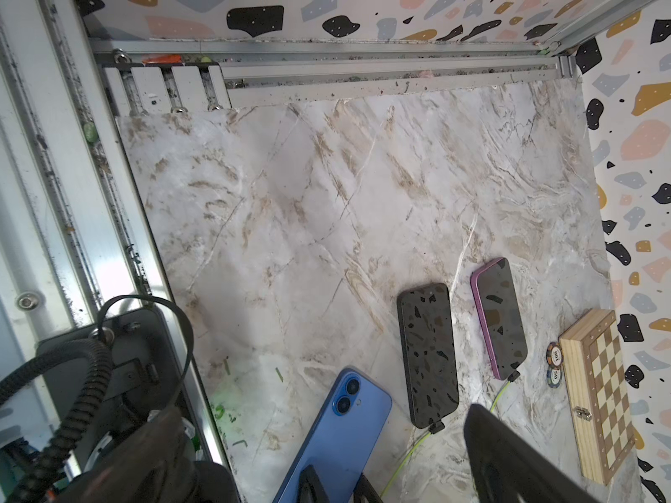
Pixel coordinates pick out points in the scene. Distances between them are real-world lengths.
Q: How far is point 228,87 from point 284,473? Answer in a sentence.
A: In the real scene, point 228,87 and point 284,473 are separated by 32.4 cm, point to point.
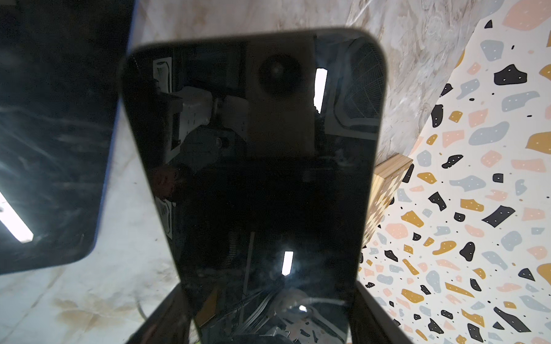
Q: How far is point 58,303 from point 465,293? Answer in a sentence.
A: In the real scene, point 58,303 and point 465,293 are separated by 77.1 cm, point to point.
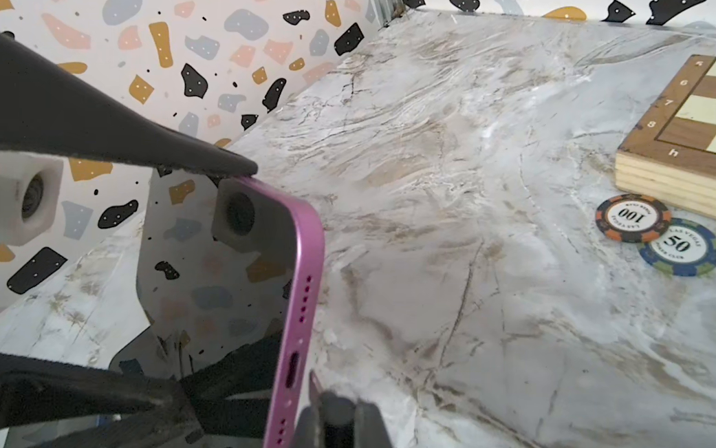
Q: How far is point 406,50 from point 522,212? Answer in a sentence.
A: In the real scene, point 406,50 and point 522,212 are separated by 30.4 cm, point to point.
